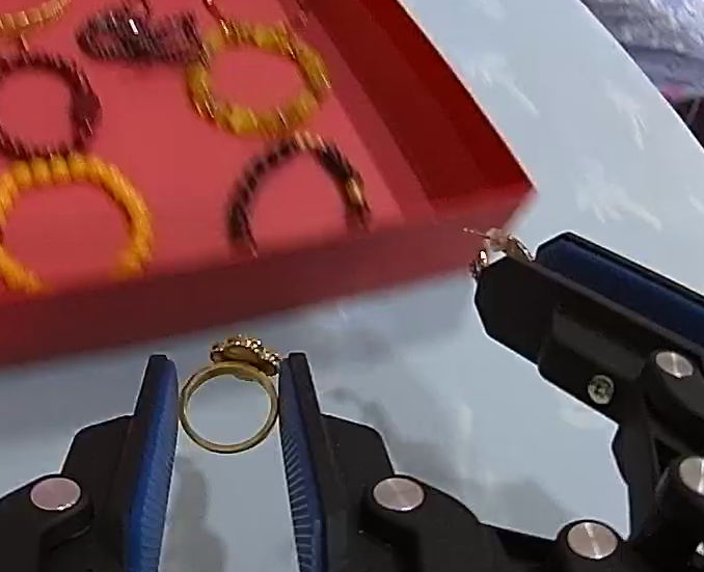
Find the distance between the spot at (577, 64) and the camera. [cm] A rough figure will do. 38
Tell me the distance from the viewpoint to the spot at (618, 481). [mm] 230
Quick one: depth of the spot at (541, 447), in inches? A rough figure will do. 9
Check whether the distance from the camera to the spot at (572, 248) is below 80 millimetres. No.
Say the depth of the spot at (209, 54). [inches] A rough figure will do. 11
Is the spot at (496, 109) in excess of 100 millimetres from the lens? Yes.
